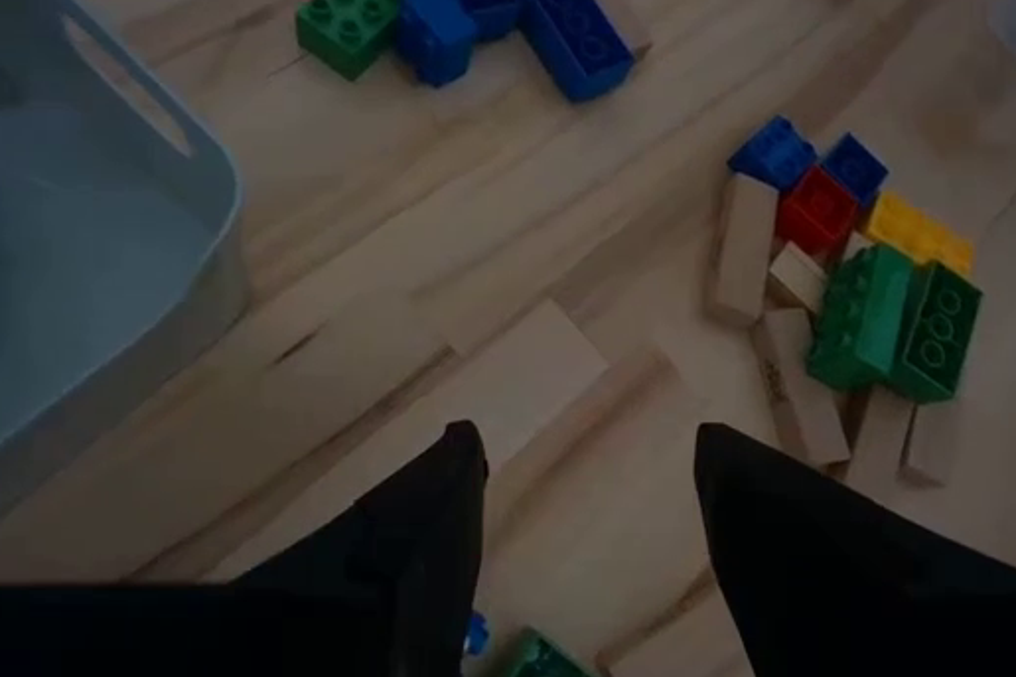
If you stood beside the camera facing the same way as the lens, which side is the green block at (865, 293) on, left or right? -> Right
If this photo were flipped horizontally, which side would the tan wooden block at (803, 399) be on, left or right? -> Left
